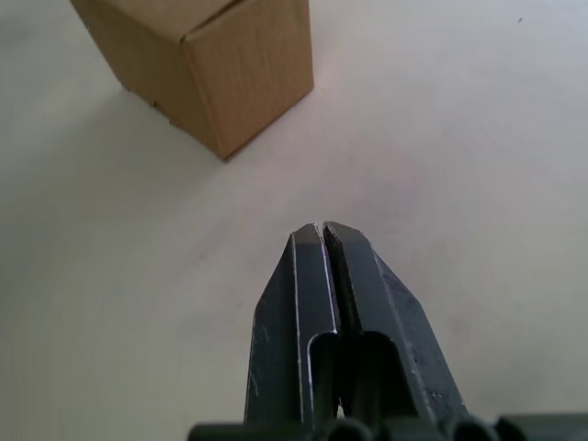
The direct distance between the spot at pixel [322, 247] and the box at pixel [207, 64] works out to 10.5 cm.
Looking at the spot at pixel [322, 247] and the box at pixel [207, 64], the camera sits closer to the spot at pixel [322, 247].
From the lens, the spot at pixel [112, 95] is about 22.5 cm away.
